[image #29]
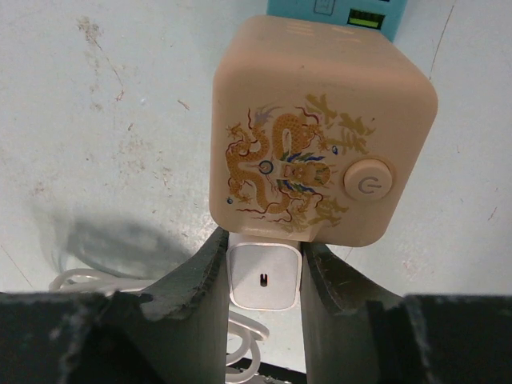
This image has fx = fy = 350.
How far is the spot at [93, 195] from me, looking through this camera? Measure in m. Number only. 0.238
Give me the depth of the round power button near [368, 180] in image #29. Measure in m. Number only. 0.089
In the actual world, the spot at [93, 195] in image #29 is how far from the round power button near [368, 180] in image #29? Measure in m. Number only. 0.204
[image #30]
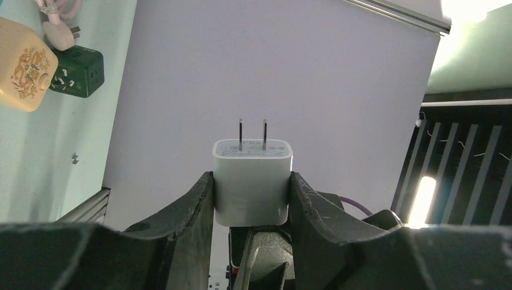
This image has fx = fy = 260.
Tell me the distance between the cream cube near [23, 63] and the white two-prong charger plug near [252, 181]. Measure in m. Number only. 0.200
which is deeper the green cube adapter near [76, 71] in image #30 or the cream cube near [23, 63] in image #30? green cube adapter
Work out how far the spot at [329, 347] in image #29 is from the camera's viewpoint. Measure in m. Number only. 0.076
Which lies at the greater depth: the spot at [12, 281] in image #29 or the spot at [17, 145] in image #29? spot at [12, 281] in image #29
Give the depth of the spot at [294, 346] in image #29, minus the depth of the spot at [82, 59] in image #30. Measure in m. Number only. -0.055
